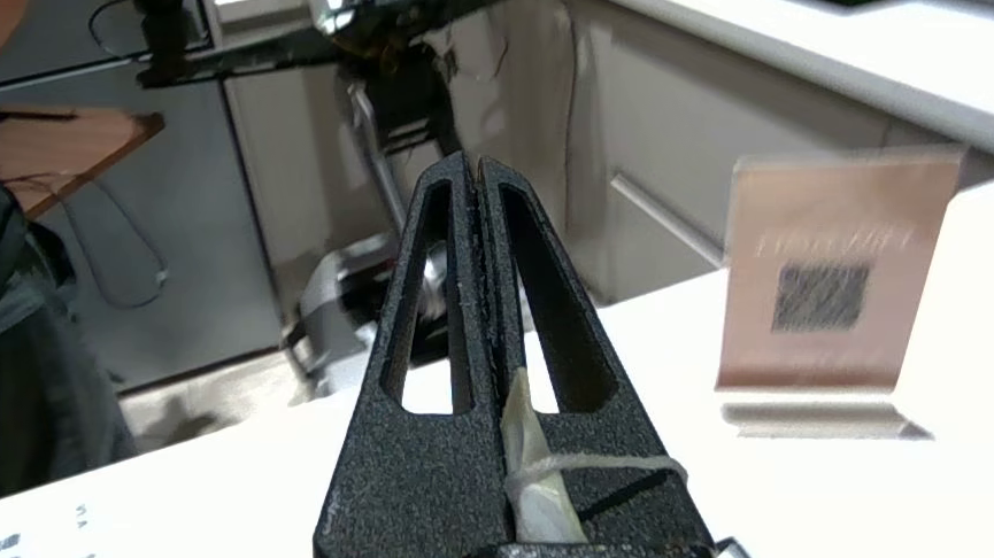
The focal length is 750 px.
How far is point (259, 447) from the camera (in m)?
0.455
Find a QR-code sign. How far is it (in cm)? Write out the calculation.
Position in the image: (823, 289)
Edge pixels: (777, 297), (864, 297)
Apparent size = 864 − 777 = 87 px
Real size ≈ 4.3 cm
Distance = focal length × real size ÷ apparent size = 750 × 4.3 ÷ 87 = 37.1 cm
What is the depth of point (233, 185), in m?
1.602
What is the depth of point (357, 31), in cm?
114.2
